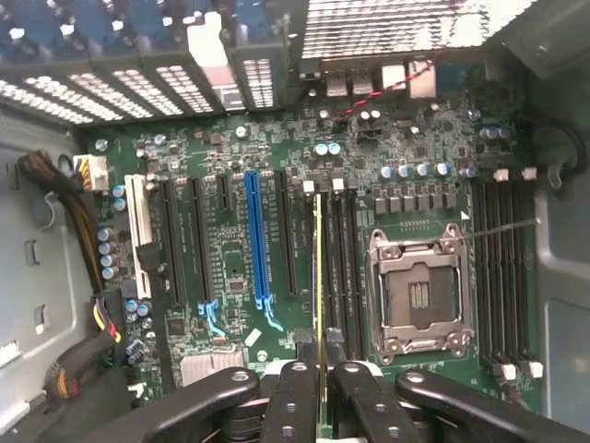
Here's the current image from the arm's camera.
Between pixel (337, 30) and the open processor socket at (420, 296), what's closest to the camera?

pixel (337, 30)

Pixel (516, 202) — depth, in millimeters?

270 mm

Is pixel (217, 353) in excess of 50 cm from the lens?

no

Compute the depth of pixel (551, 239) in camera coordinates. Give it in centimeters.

26.6 cm

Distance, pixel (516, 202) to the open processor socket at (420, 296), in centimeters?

10.1 cm

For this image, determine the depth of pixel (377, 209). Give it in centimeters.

26.3 cm

